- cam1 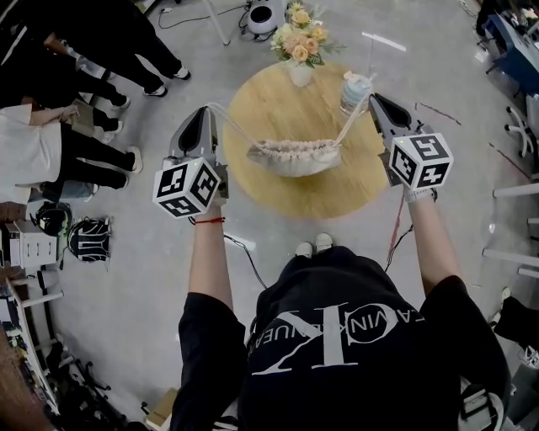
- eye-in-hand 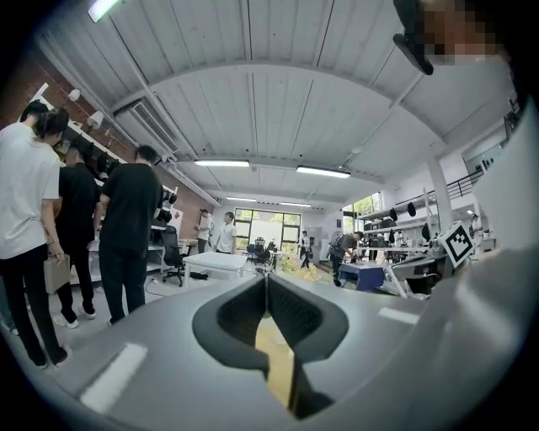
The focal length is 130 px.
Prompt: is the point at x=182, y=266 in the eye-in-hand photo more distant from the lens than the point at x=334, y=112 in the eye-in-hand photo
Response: Yes.

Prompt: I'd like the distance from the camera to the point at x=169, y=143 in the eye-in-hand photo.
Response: Around 2.03 meters.

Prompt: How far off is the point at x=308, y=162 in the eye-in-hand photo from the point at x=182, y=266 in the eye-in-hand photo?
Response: Around 3.66 meters.

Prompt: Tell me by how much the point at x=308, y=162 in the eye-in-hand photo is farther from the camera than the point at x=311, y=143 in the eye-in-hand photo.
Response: Around 0.62 meters.

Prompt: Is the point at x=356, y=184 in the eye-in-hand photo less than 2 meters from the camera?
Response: No.

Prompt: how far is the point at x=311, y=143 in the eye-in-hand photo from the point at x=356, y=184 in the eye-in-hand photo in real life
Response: Around 2.32 meters.

